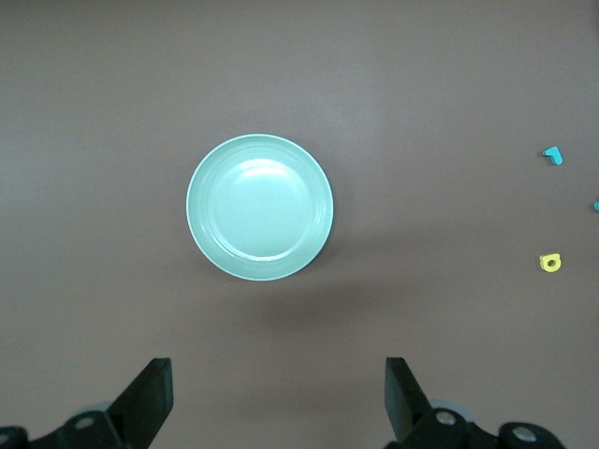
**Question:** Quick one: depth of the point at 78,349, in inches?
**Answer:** 21.5 in

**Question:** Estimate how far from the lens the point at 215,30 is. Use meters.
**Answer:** 0.480 m

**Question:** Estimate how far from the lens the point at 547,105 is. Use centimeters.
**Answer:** 48.2 cm

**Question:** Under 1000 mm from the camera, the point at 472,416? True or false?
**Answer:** true

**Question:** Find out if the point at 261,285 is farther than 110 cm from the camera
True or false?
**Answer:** false

